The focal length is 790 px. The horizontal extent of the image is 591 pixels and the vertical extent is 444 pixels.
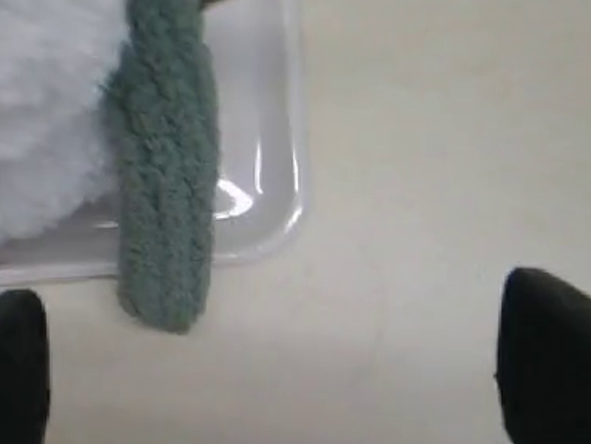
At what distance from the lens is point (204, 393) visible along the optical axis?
321 mm

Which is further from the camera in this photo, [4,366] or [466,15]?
[466,15]

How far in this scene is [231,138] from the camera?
334 millimetres

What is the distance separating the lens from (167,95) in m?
0.221

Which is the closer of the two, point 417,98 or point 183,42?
point 183,42

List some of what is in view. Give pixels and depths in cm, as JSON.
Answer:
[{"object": "scarf", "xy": [165, 154], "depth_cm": 23.5}]

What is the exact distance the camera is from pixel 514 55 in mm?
367

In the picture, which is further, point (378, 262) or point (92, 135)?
point (378, 262)

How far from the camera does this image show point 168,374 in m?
0.319

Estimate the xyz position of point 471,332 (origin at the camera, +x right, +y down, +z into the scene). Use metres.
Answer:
(0.075, 0.046, 0.349)

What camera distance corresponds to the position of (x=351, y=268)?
34.0cm

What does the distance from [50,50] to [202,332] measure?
0.565ft

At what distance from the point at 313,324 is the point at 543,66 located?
161 mm

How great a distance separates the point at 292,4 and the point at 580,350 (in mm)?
275

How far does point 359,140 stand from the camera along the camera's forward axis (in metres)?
0.346

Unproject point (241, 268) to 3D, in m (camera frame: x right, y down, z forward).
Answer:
(-0.023, 0.019, 0.329)

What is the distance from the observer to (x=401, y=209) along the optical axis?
0.348 metres

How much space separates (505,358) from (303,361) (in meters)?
0.216
